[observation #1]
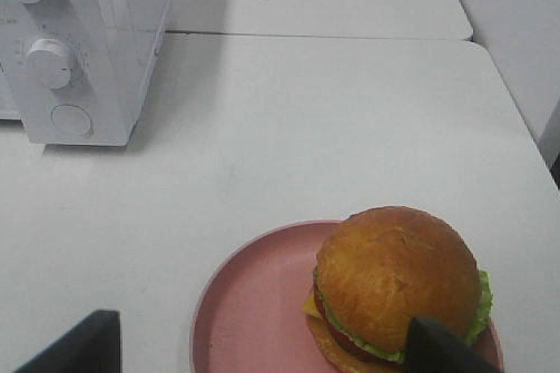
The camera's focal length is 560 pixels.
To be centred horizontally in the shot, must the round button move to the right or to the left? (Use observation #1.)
right
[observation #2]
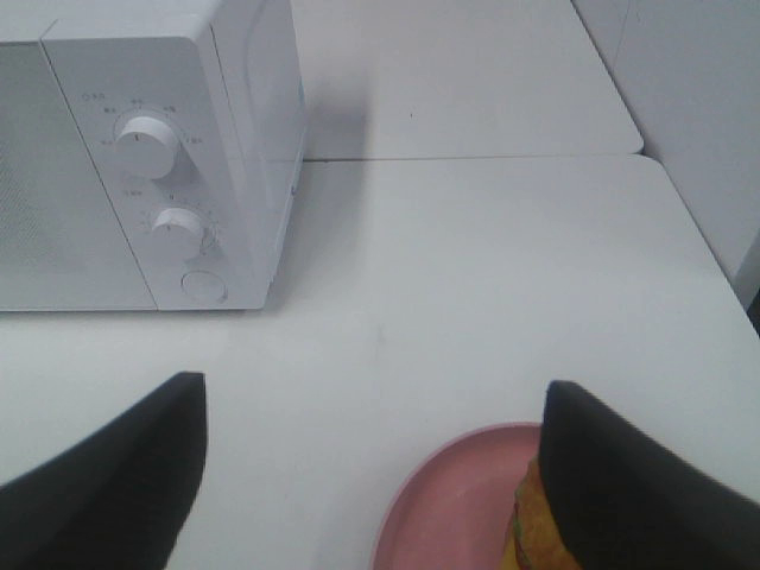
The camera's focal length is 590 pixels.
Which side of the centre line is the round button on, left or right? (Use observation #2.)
left
